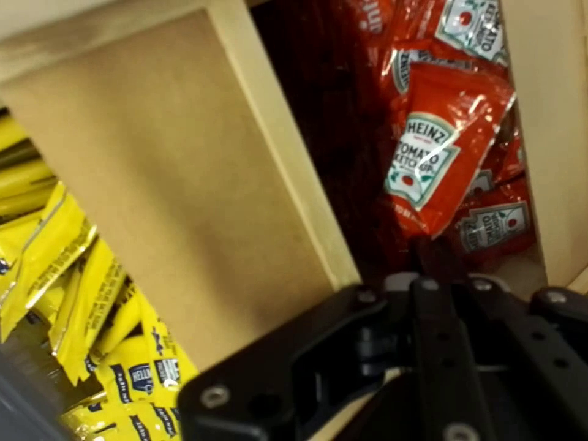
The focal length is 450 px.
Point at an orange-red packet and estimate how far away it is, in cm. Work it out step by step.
Pixel: (460, 100)
Edge pixels: (427, 235), (465, 72)
Size in the image = √((465 - 427)² + (235 - 72)²) = 167 px
Real size ≈ 5.4 cm
Depth = focal length × real size / size in the image = 450 × 5.4 / 167 = 14.6 cm
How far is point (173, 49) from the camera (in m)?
0.090
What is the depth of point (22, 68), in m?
0.079
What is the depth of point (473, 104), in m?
0.136
